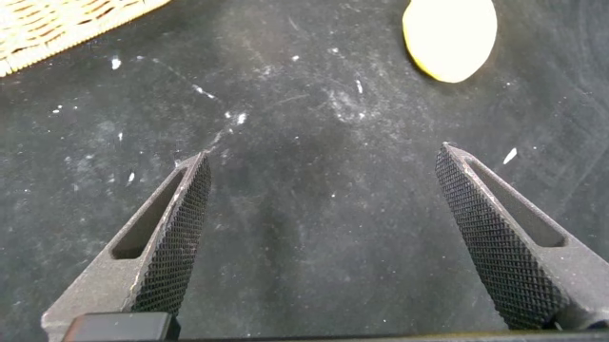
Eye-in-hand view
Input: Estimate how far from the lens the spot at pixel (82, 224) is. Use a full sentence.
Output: The camera is separated from the spot at pixel (82, 224) by 174 mm.
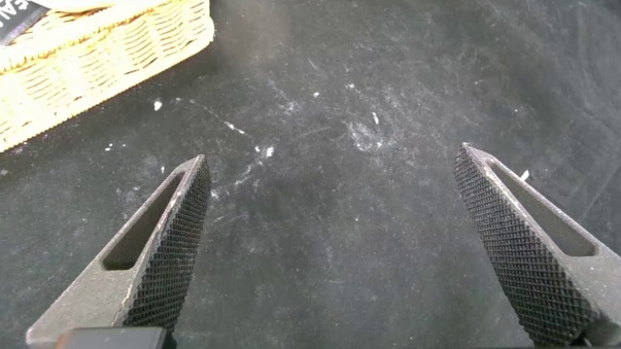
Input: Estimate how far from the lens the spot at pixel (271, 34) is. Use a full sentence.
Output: The camera is separated from the spot at pixel (271, 34) by 296 mm.
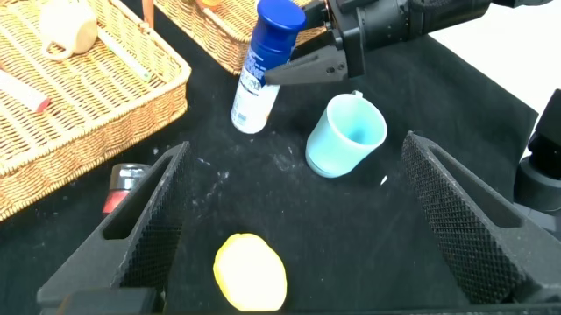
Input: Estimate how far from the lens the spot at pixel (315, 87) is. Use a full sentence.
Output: The camera is separated from the spot at pixel (315, 87) by 492 mm.
